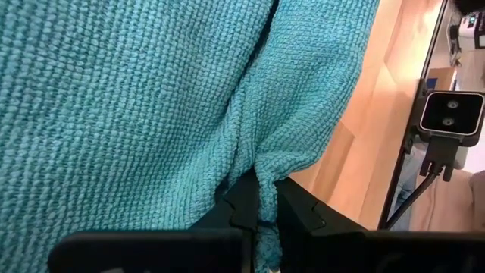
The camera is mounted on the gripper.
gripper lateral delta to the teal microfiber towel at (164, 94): left: 3.9 centimeters
